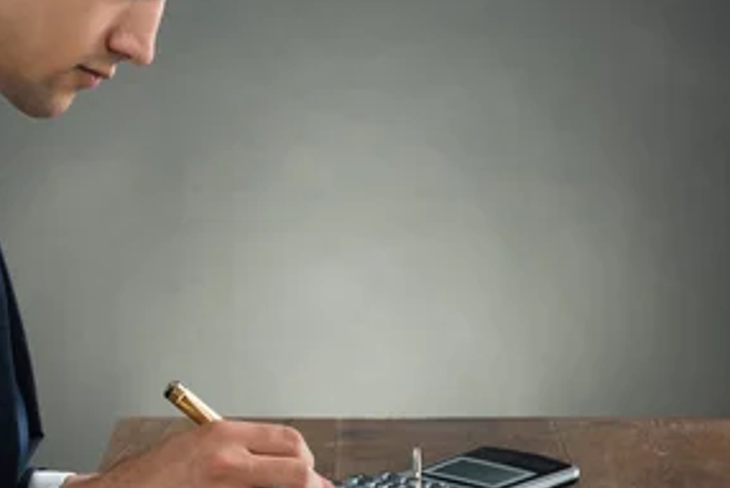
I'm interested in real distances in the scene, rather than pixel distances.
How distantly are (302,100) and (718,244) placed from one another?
2.60 feet

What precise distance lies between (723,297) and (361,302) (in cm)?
65

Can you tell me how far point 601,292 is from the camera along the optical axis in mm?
3442

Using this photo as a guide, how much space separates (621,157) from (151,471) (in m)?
2.22

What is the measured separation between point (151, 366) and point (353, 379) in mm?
374

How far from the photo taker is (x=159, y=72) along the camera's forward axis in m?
3.37

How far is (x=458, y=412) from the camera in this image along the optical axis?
11.5 ft

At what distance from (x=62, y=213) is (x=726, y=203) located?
120cm

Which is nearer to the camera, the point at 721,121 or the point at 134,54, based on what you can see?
the point at 134,54

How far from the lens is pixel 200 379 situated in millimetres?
3477

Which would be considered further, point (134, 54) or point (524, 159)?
point (524, 159)

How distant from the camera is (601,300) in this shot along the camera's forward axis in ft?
11.3

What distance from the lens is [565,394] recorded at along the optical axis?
348 cm

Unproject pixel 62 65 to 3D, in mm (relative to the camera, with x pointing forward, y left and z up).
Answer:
(1498, 244, 144)

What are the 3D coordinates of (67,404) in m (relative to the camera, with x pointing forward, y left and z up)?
(3.46, 0.55, -0.30)

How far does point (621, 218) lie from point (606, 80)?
0.82 feet

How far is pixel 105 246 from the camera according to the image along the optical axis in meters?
3.42

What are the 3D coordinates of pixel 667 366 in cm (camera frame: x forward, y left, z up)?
(347, -55, -22)

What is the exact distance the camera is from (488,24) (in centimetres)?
338

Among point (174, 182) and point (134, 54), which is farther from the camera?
point (174, 182)

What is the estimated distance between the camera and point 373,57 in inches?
133
